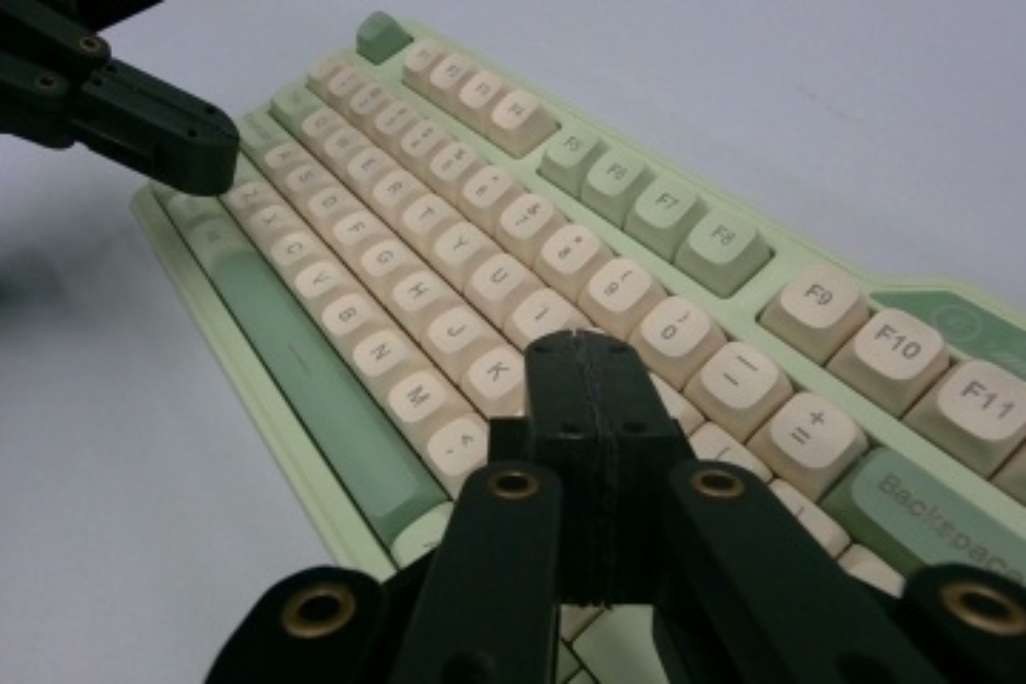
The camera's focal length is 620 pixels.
Ranking the green spacebar at x=389, y=483 and the keyboard by depth, the farther comes out as the keyboard.
The width across the green spacebar at x=389, y=483 works out to 0.7 in.
